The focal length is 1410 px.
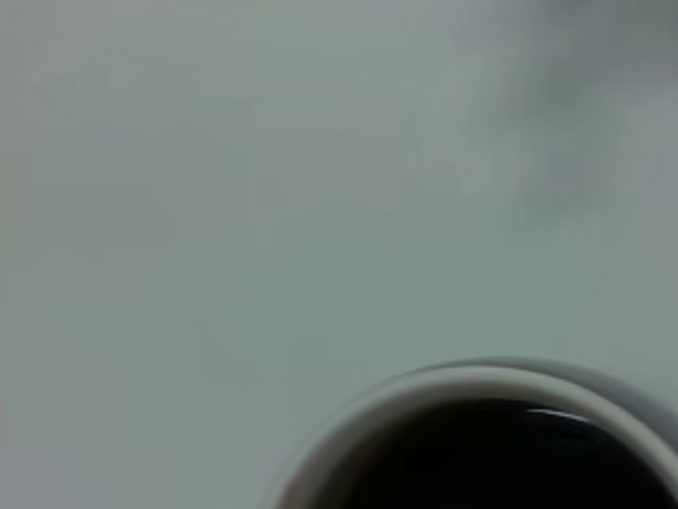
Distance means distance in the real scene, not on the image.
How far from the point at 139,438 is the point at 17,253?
0.06 metres

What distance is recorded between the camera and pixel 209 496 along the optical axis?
1.068 feet

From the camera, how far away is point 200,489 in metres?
0.33

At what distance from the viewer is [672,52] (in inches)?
12.53

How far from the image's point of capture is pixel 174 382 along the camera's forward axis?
1.093ft

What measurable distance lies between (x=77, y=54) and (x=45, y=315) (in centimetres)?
6.8

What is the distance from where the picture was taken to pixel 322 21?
1.117ft

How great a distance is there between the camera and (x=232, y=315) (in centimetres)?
33.2

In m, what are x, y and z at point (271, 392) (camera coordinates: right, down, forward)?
(-0.016, 0.032, 0.326)

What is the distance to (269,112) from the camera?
0.34 meters

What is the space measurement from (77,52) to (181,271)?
0.216 feet

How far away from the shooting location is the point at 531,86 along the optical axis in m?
0.33

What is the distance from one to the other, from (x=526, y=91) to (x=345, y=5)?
1.92 inches

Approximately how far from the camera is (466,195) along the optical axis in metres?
0.32

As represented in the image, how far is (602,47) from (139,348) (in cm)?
12.8

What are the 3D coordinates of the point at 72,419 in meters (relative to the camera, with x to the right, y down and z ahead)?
(-0.064, 0.040, 0.338)

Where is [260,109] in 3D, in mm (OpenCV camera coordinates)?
(-19, -35, 340)
